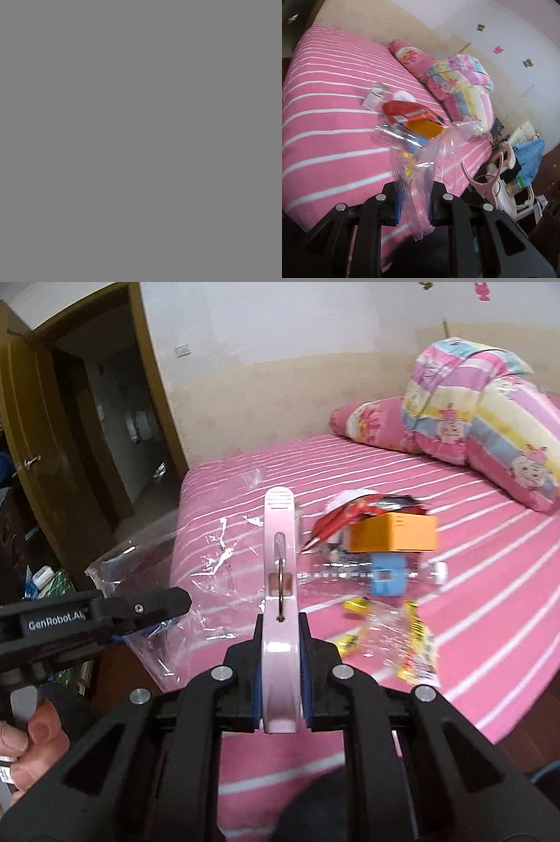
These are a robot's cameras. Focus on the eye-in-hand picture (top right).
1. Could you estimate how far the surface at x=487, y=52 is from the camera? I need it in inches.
63.0 inches
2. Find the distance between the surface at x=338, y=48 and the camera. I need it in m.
0.490 meters
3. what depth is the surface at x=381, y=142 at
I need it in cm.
34.2 centimeters
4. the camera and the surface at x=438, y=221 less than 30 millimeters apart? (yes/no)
no
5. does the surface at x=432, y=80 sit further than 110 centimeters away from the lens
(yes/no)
no
